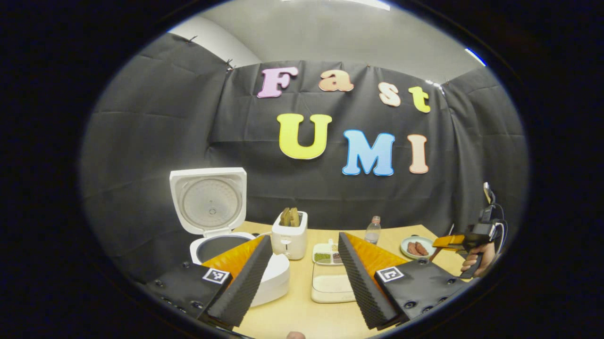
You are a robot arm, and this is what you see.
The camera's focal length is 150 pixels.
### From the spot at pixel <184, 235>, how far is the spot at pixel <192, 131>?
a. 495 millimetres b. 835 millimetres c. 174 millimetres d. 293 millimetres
b

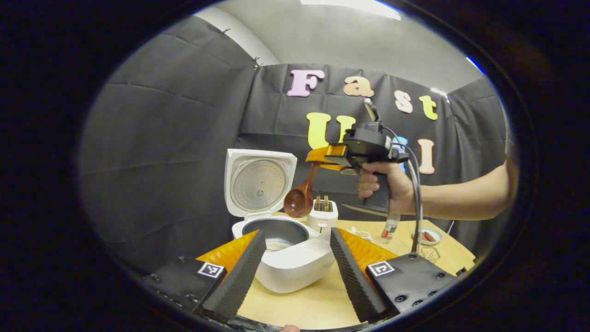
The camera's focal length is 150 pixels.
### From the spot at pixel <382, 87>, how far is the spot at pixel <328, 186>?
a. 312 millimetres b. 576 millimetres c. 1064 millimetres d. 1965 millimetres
c

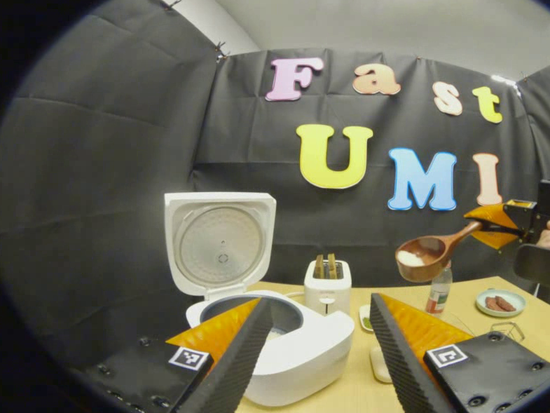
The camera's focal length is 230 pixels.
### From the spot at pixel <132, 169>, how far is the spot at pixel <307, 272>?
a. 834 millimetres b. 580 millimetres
a

